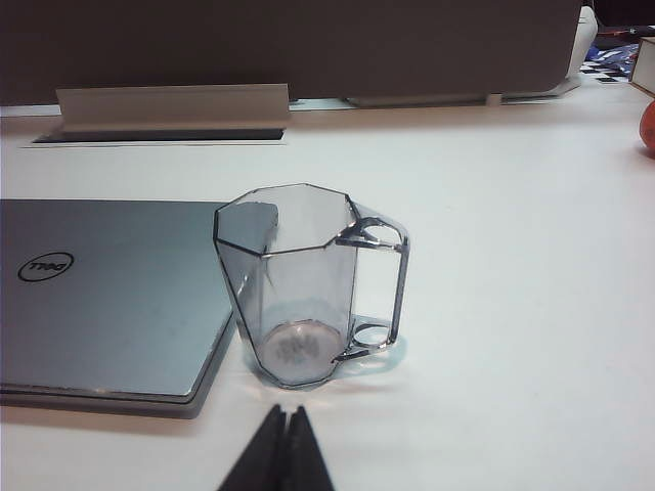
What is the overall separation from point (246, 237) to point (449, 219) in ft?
0.784

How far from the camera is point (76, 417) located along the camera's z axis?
0.271 meters

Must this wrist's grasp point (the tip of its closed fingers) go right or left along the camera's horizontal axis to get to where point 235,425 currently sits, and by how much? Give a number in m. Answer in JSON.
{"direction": "left", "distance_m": 0.046}

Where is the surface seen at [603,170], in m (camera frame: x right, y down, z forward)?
(0.303, -0.083, 0.525)

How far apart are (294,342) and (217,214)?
85 millimetres

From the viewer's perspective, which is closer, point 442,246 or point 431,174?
point 442,246

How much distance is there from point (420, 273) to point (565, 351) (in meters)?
0.119

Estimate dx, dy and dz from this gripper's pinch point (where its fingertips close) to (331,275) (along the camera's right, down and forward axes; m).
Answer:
(0.008, -0.020, 0.152)

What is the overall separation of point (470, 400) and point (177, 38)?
2.184 ft

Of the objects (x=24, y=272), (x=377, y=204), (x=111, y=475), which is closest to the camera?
(x=111, y=475)

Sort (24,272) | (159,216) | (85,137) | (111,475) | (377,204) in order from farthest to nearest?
(85,137) → (377,204) → (159,216) → (24,272) → (111,475)

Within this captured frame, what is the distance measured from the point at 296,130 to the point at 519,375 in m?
0.501

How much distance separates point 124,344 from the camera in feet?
0.958

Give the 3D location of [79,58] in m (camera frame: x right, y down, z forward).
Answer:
(-0.397, -0.290, 0.730)

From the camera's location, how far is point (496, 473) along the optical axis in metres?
0.233

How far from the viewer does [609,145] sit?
0.585 m

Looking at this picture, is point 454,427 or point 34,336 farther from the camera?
point 34,336

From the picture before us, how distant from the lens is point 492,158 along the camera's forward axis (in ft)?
1.866

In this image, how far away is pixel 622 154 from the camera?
22.00 inches

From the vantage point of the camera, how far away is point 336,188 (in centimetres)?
51.4

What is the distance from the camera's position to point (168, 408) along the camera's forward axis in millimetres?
263

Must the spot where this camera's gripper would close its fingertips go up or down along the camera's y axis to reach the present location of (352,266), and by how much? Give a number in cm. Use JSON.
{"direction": "up", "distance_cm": 2.5}

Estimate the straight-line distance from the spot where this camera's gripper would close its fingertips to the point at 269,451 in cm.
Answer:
1.3

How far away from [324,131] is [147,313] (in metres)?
0.437

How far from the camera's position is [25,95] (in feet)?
2.541

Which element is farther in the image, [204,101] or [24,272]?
[204,101]

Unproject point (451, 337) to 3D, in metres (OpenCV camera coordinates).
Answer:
(0.080, 0.063, 0.314)
